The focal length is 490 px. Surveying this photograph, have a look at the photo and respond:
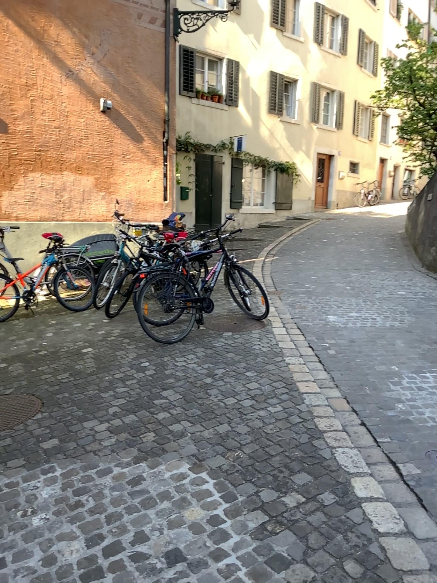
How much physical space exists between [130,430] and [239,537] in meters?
1.19

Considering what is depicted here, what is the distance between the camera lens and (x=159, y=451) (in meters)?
2.78

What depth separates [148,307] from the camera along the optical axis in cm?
476

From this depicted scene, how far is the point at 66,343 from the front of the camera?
4.88 meters

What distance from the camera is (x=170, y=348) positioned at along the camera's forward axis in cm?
460

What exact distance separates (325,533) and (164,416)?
4.67 ft

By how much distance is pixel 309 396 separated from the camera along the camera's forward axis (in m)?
3.43

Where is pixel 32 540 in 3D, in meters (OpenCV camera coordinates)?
(-0.82, 1.09, 2.13)

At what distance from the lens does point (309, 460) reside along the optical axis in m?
2.60

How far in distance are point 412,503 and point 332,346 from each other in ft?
7.68

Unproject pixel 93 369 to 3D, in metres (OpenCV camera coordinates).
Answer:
(-1.08, 0.68, 4.16)

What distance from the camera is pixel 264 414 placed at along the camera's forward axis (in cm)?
315

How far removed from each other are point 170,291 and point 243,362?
45.2 inches

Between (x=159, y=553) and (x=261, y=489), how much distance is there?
60cm

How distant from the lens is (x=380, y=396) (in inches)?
136

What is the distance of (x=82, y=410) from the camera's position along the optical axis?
339 centimetres

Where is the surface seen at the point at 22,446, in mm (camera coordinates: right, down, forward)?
(-1189, 946, 2945)

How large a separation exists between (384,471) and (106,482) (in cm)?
143
